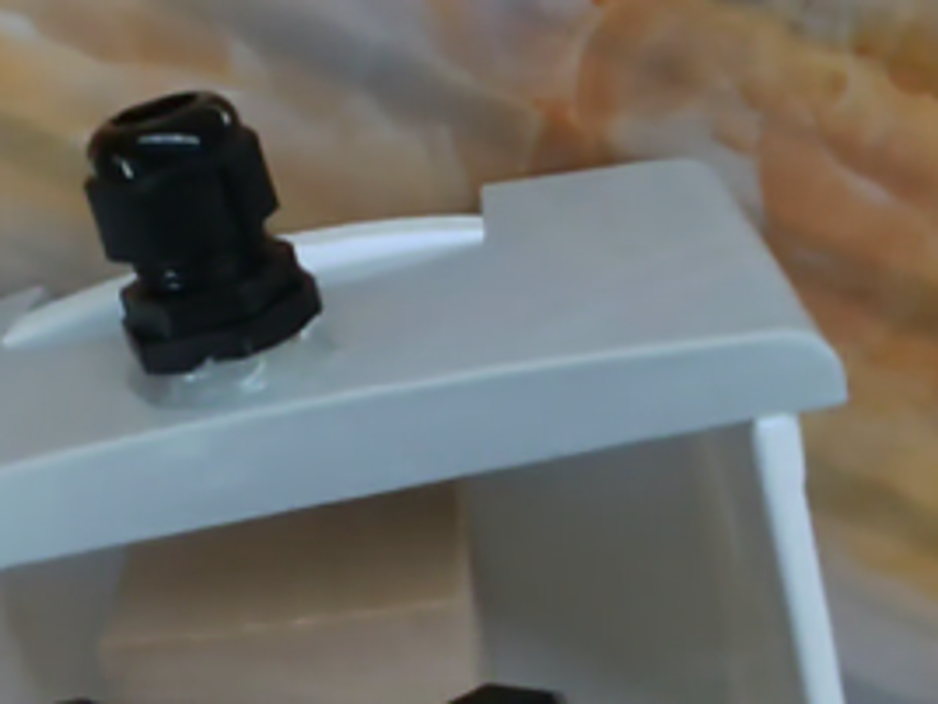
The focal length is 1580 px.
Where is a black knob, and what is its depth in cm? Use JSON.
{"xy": [222, 299], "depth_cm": 22.0}
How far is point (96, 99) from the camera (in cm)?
29.2
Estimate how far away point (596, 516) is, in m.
0.32
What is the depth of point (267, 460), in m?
0.21
